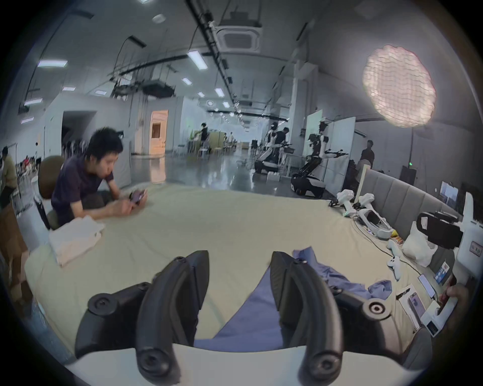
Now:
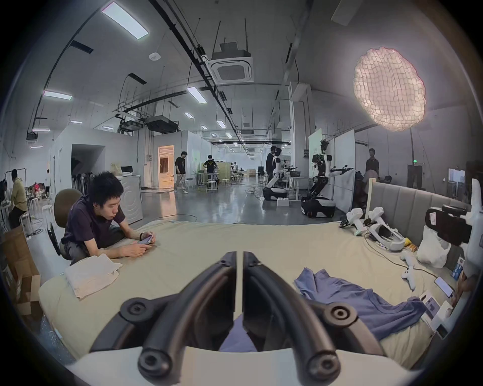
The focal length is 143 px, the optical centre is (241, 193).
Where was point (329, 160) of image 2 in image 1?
[325, 142]
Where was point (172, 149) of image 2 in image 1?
[166, 114]
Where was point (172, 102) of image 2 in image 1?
[170, 66]
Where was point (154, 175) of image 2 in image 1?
[145, 141]
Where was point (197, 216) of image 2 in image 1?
[186, 183]
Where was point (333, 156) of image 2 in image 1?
[330, 139]
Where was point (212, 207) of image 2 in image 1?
[202, 175]
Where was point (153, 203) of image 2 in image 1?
[142, 169]
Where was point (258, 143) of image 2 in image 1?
[255, 116]
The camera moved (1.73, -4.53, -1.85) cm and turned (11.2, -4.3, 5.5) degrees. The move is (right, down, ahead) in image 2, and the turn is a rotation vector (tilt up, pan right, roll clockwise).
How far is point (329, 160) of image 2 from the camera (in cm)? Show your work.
In image 1: (325, 142)
Lens distortion: too large to triangulate
Depth ≈ 226.8 cm
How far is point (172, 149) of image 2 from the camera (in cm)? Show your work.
In image 1: (166, 114)
Lens distortion: too large to triangulate
Depth ≈ 654.2 cm
